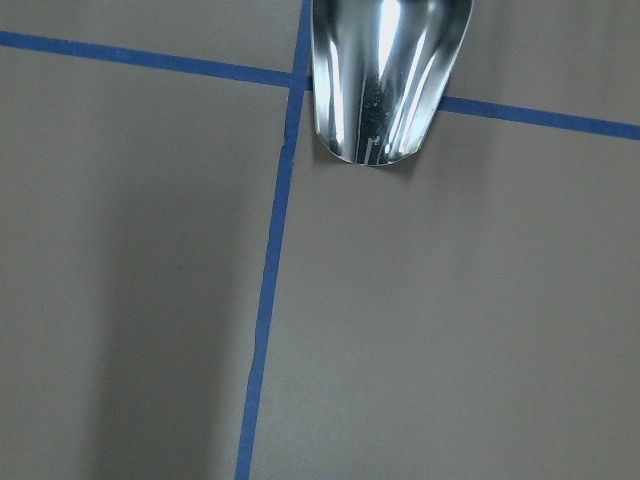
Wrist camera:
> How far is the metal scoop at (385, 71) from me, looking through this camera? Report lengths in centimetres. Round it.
roughly 29 centimetres
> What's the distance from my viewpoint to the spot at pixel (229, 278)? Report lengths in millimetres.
roughly 324 millimetres
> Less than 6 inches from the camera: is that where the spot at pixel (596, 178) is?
nope
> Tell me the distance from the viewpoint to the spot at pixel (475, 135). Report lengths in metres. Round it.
roughly 0.32 metres
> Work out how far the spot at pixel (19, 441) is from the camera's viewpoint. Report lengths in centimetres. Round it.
roughly 33 centimetres
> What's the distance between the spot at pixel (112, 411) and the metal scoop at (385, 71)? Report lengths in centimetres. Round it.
roughly 30 centimetres
